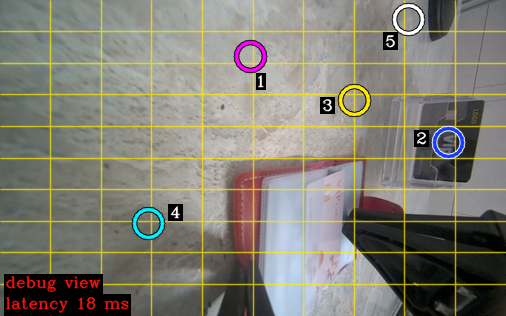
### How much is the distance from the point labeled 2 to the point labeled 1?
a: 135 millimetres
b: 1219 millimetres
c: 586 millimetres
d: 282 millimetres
d: 282 millimetres

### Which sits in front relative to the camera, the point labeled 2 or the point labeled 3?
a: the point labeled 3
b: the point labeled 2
a: the point labeled 3

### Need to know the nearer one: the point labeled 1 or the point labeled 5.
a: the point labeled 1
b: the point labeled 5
a: the point labeled 1

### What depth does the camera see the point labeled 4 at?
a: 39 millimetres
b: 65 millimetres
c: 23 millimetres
b: 65 millimetres

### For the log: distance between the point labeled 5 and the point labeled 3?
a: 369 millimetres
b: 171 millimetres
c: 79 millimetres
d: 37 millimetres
b: 171 millimetres

